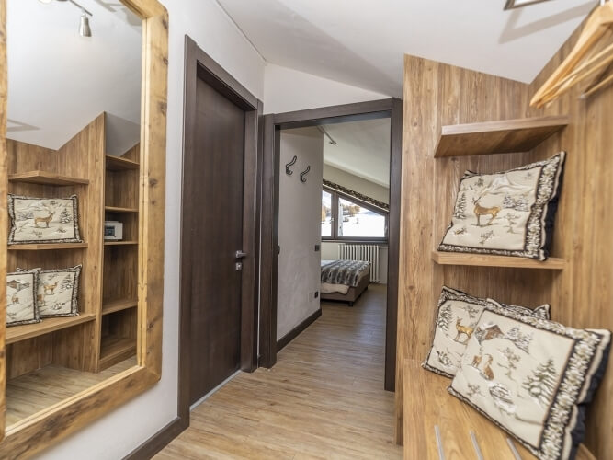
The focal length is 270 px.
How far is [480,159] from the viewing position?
4.37ft

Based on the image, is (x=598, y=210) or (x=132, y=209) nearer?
(x=598, y=210)

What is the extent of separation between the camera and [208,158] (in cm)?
199

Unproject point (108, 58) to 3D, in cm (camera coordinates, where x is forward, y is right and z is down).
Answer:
(131, -88, -77)

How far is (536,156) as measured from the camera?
1.19 meters

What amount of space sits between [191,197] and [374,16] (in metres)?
1.38

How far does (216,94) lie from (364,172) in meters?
4.35

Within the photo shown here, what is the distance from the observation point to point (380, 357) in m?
2.60

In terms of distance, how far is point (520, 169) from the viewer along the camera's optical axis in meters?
1.07

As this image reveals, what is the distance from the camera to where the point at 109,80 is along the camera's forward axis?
1319 mm

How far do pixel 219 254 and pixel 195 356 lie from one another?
0.71 m

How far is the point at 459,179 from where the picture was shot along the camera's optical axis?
4.42 ft

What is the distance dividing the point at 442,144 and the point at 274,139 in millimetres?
1534

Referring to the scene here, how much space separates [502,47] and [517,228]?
77cm

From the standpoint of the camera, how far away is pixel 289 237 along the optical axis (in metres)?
2.94

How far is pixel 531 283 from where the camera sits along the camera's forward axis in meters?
1.17

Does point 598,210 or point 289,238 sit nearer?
point 598,210

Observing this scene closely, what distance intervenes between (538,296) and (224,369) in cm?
216

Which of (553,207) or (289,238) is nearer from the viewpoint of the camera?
(553,207)

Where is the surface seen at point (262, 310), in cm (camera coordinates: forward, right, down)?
(246, -37, 71)

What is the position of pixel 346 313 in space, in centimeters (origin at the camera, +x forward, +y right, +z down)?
(400, 61, 122)

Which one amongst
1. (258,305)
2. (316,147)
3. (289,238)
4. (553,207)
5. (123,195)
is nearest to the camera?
(553,207)

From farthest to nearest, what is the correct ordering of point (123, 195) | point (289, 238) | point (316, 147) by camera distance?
1. point (316, 147)
2. point (289, 238)
3. point (123, 195)
